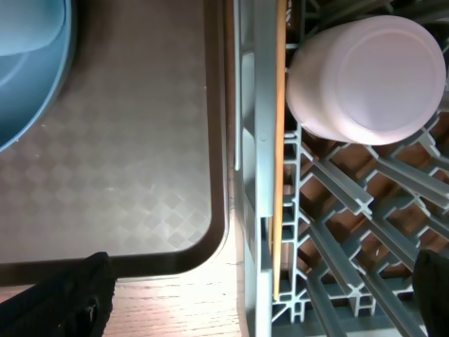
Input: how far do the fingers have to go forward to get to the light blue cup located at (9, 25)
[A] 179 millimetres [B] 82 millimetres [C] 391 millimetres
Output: B
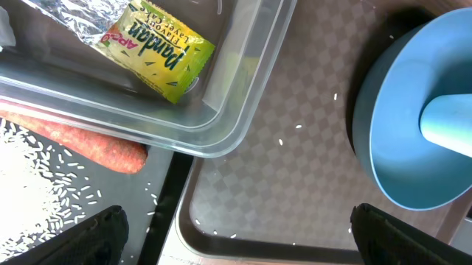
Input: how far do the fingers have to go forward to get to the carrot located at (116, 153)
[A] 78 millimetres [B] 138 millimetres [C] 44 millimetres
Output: A
